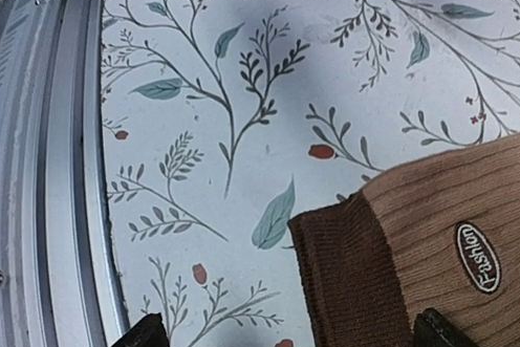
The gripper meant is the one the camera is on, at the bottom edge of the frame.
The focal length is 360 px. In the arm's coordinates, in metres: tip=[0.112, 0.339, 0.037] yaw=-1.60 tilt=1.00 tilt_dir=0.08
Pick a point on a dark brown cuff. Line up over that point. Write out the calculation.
Dark brown cuff: at (362, 332)
Going straight down, the gripper lands at: (302, 335)
Offset right in the picture ≈ 0.021 m
Offset up in the picture ≈ -0.001 m
Picture right, in the arm's axes = (cos(yaw), sin(yaw)) = (cos(-1.60), sin(-1.60)) = (-0.029, -1.000)
Picture up, in the arm's axes = (-sin(yaw), cos(yaw)) = (1.000, -0.029)
Move = offset right × picture right + offset up × picture up = 0.021 × (-0.029, -1.000) + (-0.001) × (1.000, -0.029) = (-0.002, -0.021) m
Target = tip + move = (0.112, 0.339) + (-0.002, -0.021) = (0.110, 0.318) m
Length of the move = √((-0.002)² + (-0.021)²) = 0.021 m
Lined up before the move (within 0.02 m)? 0.021 ≥ 0.02, so no
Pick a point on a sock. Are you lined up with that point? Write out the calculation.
Sock: at (495, 235)
Going straight down, the gripper lands at: (302, 335)
Offset right in the picture ≈ 0.072 m
Offset up in the picture ≈ 0.026 m
Picture right, in the arm's axes = (cos(yaw), sin(yaw)) = (cos(-1.60), sin(-1.60)) = (-0.029, -1.000)
Picture up, in the arm's axes = (-sin(yaw), cos(yaw)) = (1.000, -0.029)
Move = offset right × picture right + offset up × picture up = 0.072 × (-0.029, -1.000) + 0.026 × (1.000, -0.029) = (0.024, -0.073) m
Target = tip + move = (0.112, 0.339) + (0.024, -0.073) = (0.136, 0.266) m
Length of the move = √(0.024² + (-0.073)²) = 0.077 m
Lined up (within 0.02 m)? 0.077 ≥ 0.02, so no
